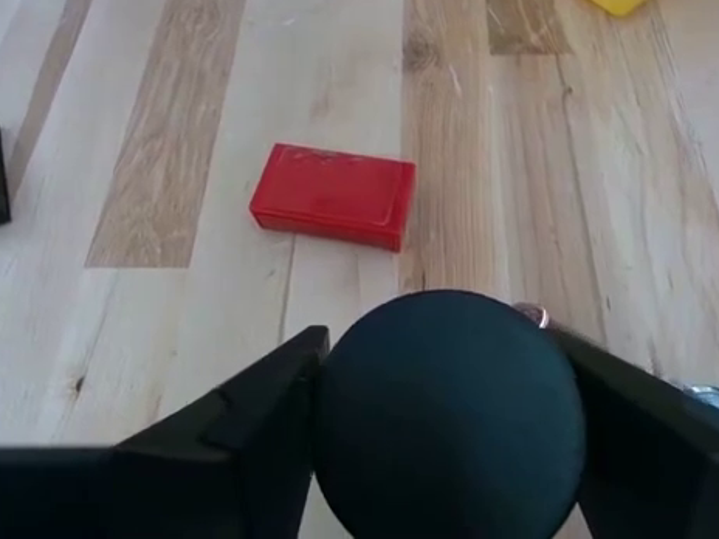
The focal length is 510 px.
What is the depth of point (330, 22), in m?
0.267
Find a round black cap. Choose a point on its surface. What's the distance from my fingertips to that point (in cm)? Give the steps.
Where the fingertips would meet: at (435, 347), depth ≈ 10.9 cm
Round black cap: at (450, 425), depth ≈ 8.0 cm
Ahead = object depth − fingertip depth = 8.0 − 10.9 = -2.9 cm
Right of the fingertips ≈ 0.0 cm
Down from the fingertips ≈ 0.7 cm
Straight-line distance = √(ahead² + right² + down²) = √((-2.9)² + 0.0² + 0.7²) = 3.0 cm
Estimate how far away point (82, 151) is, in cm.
24.0
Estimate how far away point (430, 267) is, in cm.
20.4
